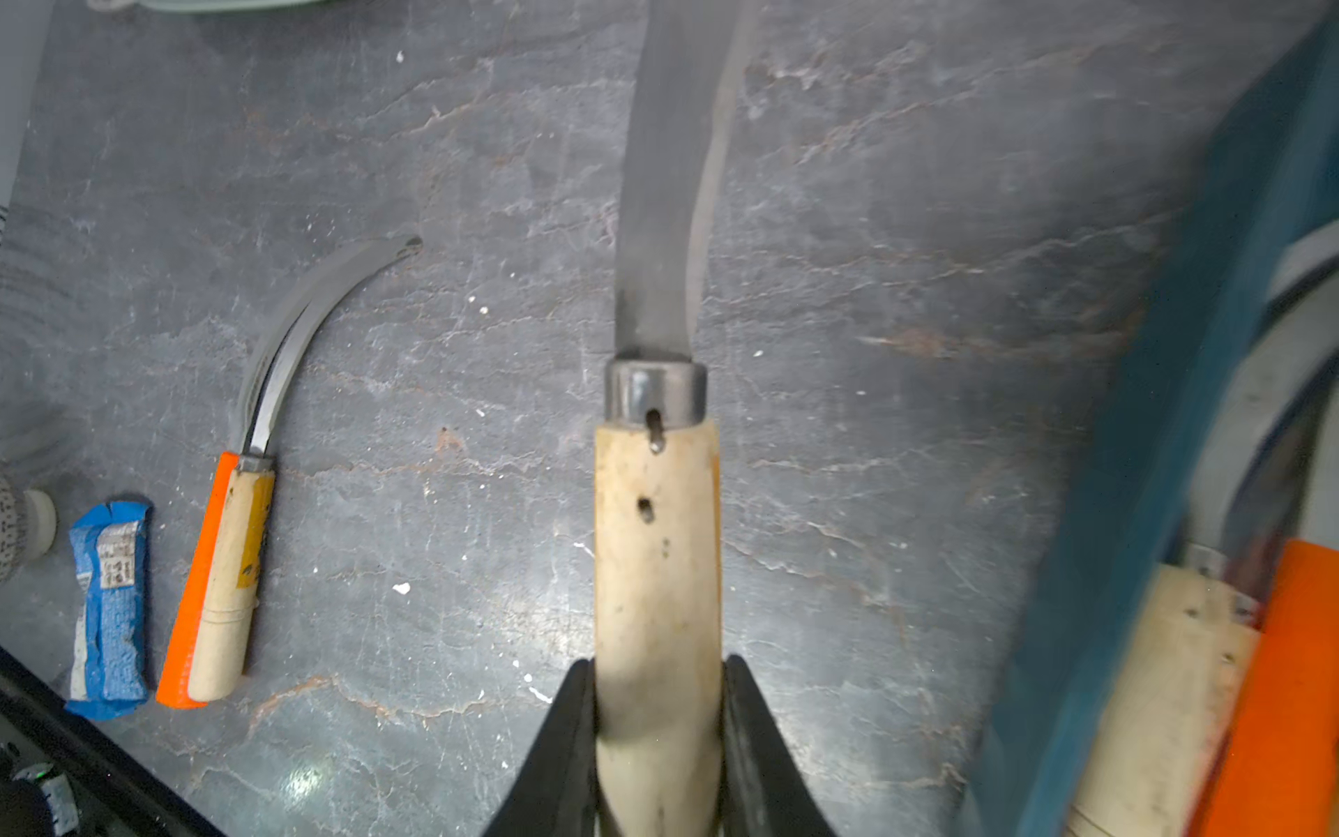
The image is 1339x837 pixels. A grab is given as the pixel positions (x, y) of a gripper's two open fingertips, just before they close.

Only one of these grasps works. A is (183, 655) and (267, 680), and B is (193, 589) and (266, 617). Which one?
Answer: B

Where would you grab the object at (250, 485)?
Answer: [[200, 513], [288, 529]]

